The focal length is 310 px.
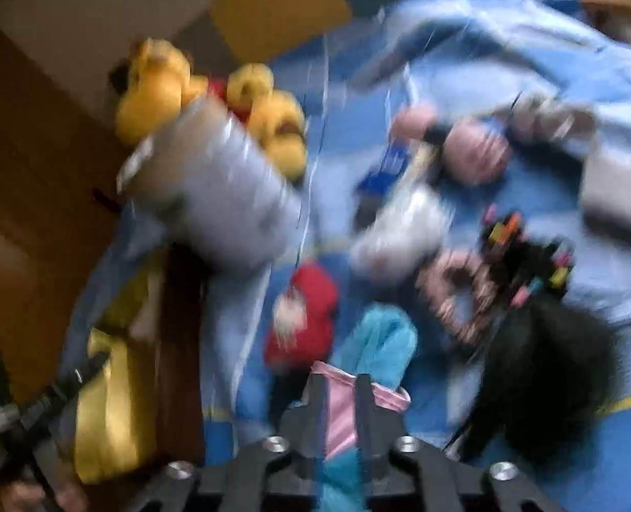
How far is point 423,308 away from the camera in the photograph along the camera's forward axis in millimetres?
203

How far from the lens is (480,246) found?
0.653ft

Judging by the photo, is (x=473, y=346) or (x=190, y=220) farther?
(x=190, y=220)

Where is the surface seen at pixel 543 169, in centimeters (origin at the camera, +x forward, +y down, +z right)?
(21.5, -8.4, 19.5)

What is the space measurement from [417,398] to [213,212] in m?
0.223

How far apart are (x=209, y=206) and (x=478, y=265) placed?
0.222 m

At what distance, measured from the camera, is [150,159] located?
22.0 cm

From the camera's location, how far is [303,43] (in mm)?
746

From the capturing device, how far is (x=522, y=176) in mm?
223

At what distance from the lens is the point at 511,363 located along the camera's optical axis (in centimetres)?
11.9

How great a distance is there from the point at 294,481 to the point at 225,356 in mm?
220

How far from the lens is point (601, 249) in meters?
0.152

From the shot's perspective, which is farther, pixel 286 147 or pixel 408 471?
pixel 286 147

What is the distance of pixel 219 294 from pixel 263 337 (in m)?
0.097

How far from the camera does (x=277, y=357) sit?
20.9 cm

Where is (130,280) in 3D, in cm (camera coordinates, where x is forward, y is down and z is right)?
(40.8, 2.7, -27.5)

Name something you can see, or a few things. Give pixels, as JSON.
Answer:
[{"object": "pink-and-blue soft cloth", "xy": [343, 418]}]

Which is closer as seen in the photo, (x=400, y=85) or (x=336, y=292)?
(x=336, y=292)
